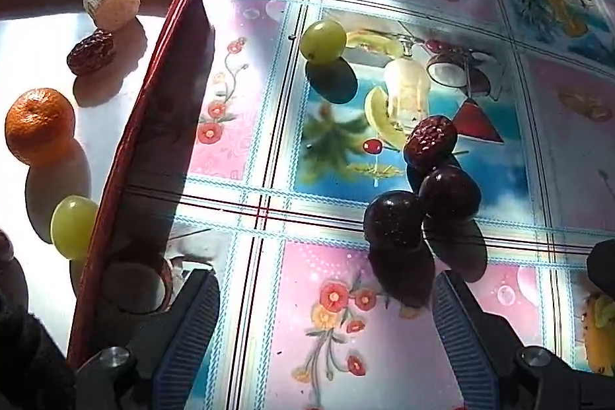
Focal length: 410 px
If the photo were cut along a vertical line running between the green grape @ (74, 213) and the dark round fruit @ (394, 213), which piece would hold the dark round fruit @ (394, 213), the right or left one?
Right
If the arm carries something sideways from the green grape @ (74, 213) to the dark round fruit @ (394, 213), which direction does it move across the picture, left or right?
Right
